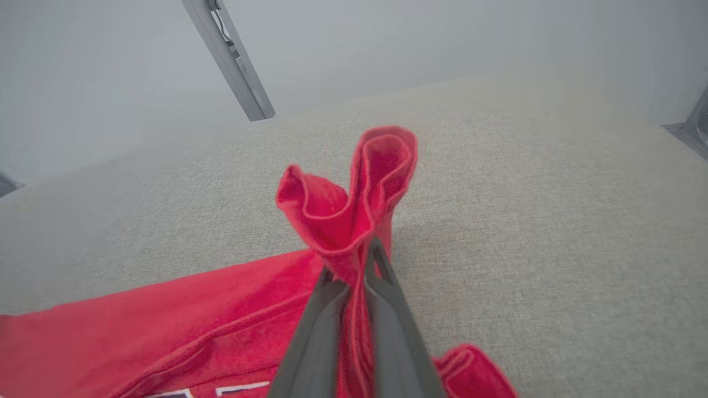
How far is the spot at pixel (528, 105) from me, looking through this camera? Around 24.2 cm.
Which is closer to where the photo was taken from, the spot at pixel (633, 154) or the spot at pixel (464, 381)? The spot at pixel (464, 381).
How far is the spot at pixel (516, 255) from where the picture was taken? Around 15.3 cm.
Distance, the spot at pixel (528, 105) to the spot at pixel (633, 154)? Around 9.2 cm.
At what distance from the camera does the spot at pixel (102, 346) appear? Around 16.1 cm.
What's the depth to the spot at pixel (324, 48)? Around 54.0 cm.
